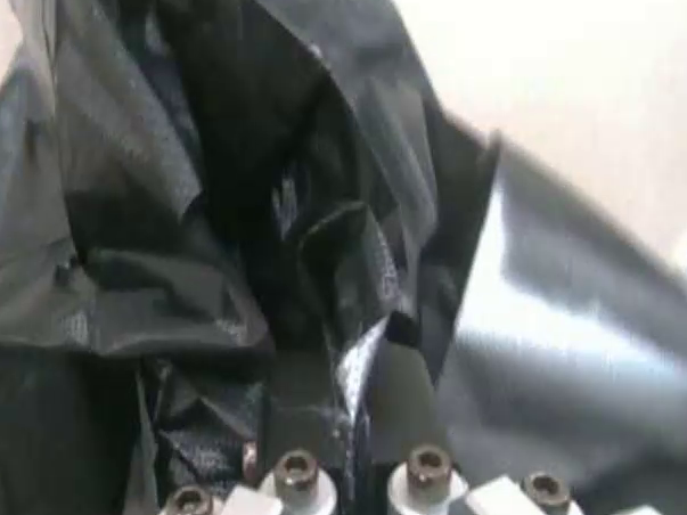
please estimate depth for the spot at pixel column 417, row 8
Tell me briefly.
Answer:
Close to 0.346 m.
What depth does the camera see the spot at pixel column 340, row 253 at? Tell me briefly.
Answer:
About 0.108 m.
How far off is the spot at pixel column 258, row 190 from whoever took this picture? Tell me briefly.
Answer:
Looks like 0.118 m.
